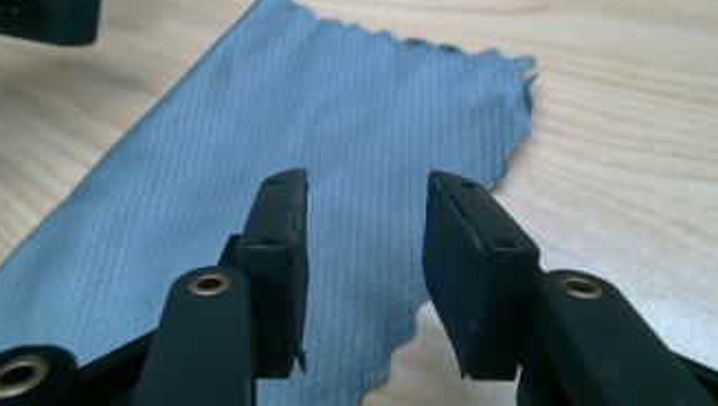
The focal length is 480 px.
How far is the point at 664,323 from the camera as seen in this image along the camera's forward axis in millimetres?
123

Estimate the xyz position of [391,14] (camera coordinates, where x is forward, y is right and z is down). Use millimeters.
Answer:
(194, 13, -77)

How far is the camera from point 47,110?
0.642 feet

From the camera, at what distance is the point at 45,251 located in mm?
158

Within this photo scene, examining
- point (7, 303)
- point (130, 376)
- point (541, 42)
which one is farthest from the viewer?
point (541, 42)

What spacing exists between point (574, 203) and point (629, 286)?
2.7 cm

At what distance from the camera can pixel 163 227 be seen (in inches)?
6.14

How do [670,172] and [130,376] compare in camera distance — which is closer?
[130,376]

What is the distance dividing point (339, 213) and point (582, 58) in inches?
3.98

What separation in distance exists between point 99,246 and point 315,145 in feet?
0.262

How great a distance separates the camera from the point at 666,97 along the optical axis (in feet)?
0.513

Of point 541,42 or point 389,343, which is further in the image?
point 541,42

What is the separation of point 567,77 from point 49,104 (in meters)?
0.208

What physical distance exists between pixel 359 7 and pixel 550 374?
172mm

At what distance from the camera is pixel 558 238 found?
0.453 ft

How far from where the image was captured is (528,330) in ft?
0.236

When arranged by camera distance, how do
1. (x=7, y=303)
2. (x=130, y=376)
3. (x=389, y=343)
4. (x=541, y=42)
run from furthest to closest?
1. (x=541, y=42)
2. (x=7, y=303)
3. (x=389, y=343)
4. (x=130, y=376)

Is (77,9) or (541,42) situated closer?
(77,9)

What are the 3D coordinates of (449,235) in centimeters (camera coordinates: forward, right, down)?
(8.6, 1.6, 0.6)

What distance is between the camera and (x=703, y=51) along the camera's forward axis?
0.163m

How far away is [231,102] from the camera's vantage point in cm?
17.9

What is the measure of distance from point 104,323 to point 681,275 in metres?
0.162

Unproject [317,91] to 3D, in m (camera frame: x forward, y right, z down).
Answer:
(0.178, -0.016, -0.042)
